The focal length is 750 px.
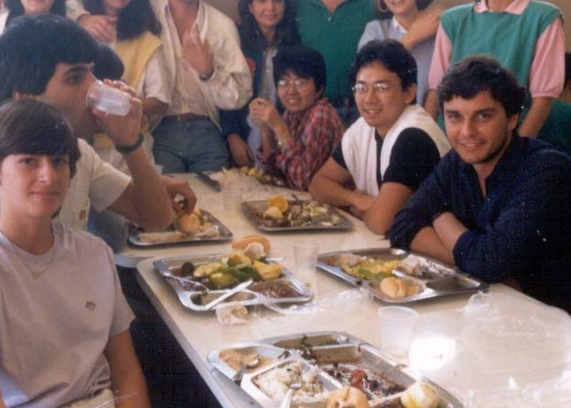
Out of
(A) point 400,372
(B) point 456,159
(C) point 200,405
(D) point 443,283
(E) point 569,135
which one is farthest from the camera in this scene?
(E) point 569,135

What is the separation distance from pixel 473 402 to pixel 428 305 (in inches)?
19.0

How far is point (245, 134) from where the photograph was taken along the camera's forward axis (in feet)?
12.5

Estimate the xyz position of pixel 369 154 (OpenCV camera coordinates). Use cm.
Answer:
(31, -18, 281)

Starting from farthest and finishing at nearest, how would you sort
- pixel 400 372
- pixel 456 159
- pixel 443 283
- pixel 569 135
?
pixel 569 135 → pixel 456 159 → pixel 443 283 → pixel 400 372

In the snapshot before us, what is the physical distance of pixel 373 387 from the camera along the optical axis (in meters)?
1.33

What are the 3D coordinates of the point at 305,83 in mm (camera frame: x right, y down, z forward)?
(87, -518, 3212)

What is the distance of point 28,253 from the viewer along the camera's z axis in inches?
60.3

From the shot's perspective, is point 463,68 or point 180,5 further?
point 180,5

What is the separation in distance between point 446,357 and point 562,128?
7.33 ft

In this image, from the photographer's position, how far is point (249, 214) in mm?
2575

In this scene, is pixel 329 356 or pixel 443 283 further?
pixel 443 283

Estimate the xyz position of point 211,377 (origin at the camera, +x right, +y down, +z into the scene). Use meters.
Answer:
(-0.14, 0.32, 1.39)

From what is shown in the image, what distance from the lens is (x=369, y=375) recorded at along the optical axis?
138 cm

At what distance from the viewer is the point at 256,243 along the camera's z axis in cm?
206

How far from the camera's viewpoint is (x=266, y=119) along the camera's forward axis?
129 inches

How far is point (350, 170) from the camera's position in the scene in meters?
2.91

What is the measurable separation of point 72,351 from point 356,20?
8.74 feet

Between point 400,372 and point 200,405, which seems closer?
point 400,372

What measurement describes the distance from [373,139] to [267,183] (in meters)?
0.54

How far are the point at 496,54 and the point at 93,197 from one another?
2.03 m

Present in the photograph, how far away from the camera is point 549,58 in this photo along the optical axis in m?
3.24

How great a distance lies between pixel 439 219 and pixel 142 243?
0.87 metres
